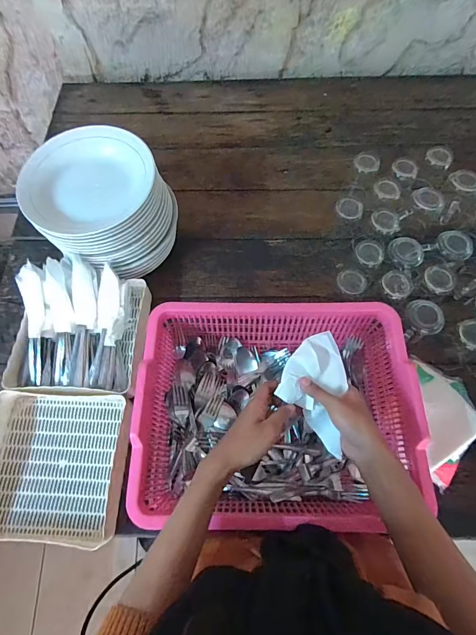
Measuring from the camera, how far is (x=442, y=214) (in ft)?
2.33

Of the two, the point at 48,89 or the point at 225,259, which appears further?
the point at 48,89

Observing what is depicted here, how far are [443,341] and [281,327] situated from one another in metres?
0.29

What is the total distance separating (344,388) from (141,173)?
46.9 centimetres

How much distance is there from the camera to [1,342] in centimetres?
66.9

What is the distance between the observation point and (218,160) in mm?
829

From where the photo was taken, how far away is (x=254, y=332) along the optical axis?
62.1 centimetres

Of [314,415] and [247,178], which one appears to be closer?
[314,415]

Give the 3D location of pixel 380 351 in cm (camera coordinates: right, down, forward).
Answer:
(23.3, 5.4, 57.1)

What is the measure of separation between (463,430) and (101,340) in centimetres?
61.2

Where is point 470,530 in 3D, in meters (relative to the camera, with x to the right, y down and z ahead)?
(0.347, 0.318, 0.523)

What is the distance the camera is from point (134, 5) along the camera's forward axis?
0.83 meters

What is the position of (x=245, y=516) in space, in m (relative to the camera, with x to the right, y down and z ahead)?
(0.009, 0.252, 0.444)

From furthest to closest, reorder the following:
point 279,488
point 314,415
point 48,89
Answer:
point 48,89, point 279,488, point 314,415

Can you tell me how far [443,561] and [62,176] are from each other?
72.6 centimetres

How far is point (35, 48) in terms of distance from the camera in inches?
36.10

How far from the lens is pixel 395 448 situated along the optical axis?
52.3 centimetres

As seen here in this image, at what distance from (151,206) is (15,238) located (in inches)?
13.95

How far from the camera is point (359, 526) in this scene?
1.398ft

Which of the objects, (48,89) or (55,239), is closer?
(55,239)

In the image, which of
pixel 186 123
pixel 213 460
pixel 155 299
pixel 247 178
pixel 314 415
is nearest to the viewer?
pixel 213 460

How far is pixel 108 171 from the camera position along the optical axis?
0.59 metres

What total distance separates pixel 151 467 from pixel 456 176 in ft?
2.55
